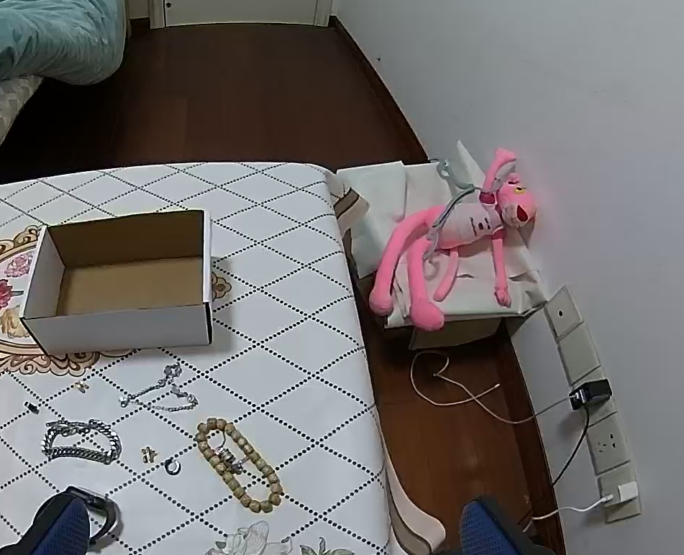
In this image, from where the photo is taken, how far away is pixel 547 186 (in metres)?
0.831

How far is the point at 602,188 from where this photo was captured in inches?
27.06

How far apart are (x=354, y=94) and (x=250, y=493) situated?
66.72 inches

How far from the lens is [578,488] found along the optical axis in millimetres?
708

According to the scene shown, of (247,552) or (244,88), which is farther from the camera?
(244,88)

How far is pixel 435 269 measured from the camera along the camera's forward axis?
35.85 inches

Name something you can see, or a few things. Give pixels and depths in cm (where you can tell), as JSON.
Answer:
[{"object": "open white cardboard box", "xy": [120, 331], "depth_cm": 37.3}, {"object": "wooden bead bracelet", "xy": [239, 466]}, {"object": "pink plush toy", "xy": [459, 241], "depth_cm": 92.9}, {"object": "thick silver chain bracelet", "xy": [81, 440]}, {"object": "black band", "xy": [106, 516]}, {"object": "table", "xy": [293, 329], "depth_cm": 45.6}]

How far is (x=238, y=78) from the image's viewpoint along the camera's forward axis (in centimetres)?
168.4

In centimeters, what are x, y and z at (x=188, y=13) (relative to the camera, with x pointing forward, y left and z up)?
(199.2, 73.1, 147.6)

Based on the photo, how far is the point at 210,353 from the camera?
420 millimetres

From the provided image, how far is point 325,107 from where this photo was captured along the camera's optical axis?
5.333 feet

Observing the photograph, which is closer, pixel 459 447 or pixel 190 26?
pixel 459 447

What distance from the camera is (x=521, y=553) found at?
76mm

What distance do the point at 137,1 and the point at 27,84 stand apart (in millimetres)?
1474

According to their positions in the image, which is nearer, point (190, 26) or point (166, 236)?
point (166, 236)

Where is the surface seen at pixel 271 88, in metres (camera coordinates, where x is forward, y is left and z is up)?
(1.663, 0.252, 0.774)

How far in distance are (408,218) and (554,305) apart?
1.176 feet

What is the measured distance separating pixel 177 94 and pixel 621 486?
70.57 inches
